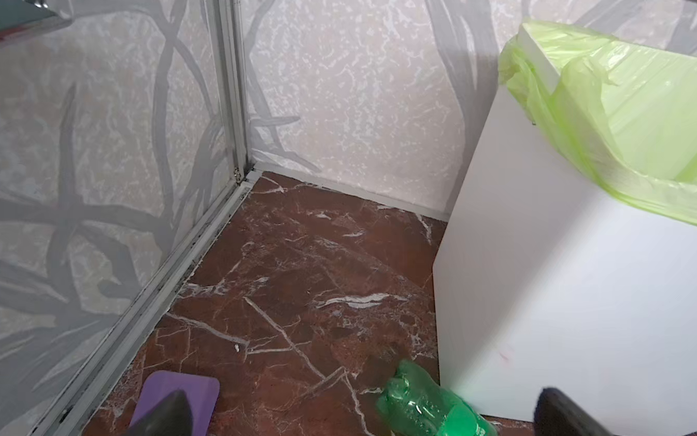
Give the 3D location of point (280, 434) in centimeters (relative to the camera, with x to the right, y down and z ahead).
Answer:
(-6.7, 20.3, 35.6)

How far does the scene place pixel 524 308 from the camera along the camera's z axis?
244 mm

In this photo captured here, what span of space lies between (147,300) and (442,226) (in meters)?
0.45

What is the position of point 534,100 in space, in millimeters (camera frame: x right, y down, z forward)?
(125, -73, 226)

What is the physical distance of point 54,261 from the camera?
1.180ft

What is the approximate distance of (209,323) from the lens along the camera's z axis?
426 millimetres

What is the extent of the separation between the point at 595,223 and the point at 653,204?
2.6cm

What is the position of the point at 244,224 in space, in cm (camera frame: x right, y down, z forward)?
(-15.5, 0.8, 53.4)

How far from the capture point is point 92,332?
1.405 feet

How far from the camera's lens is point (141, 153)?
17.06 inches

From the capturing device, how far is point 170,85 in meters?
0.45

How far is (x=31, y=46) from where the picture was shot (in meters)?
0.29

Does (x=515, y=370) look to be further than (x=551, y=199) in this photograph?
Yes

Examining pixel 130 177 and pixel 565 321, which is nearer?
pixel 565 321

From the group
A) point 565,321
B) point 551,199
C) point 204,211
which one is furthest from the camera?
point 204,211

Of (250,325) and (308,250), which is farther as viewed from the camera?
(308,250)

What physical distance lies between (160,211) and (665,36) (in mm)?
669

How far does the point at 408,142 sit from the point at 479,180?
0.22m

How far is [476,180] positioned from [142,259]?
44.0 centimetres

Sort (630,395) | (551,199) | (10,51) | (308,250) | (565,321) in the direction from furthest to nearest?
1. (308,250)
2. (630,395)
3. (10,51)
4. (565,321)
5. (551,199)

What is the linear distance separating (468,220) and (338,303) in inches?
7.73

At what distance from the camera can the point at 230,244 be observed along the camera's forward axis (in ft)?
1.67

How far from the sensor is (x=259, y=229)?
1.742ft
